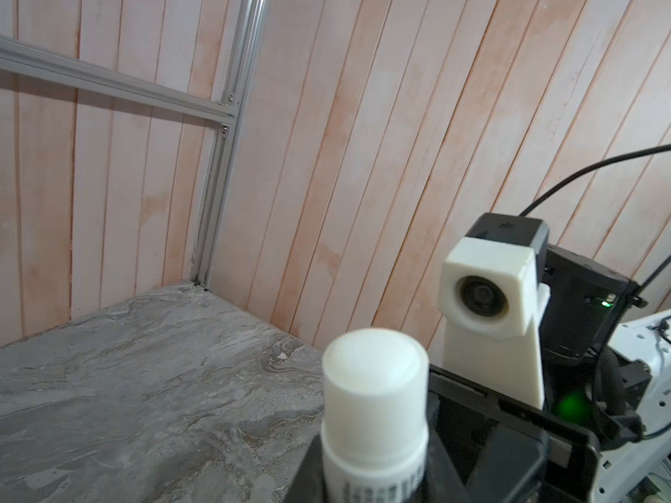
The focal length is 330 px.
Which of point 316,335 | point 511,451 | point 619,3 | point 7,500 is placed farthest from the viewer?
point 316,335

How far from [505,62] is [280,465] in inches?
29.01

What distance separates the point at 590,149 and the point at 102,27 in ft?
2.639

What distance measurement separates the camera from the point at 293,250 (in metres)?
0.795

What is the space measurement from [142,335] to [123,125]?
1.103ft

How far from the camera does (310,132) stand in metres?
0.729

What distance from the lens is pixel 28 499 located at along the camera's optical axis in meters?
0.366

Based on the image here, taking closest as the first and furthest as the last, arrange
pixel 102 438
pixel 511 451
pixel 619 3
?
pixel 511 451 → pixel 102 438 → pixel 619 3

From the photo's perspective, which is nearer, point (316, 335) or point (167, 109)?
point (167, 109)

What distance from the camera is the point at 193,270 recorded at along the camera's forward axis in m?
0.863

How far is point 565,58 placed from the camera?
544mm

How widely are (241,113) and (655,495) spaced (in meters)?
1.128

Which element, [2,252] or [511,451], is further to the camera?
[2,252]

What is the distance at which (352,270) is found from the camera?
756 mm

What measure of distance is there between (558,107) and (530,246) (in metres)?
0.607

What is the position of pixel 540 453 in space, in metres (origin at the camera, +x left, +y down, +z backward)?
(-0.083, 0.076, -0.119)

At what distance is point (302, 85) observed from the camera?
28.16 inches

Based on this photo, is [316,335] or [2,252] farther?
[316,335]

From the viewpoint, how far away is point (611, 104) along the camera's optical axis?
0.528 m

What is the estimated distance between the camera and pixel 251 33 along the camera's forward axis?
0.707 meters

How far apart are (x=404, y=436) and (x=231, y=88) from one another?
31.28 inches

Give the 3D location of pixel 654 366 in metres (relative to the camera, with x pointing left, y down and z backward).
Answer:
(-0.277, 0.093, -0.248)

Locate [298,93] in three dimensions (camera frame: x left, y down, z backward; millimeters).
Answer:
(75, -314, -721)
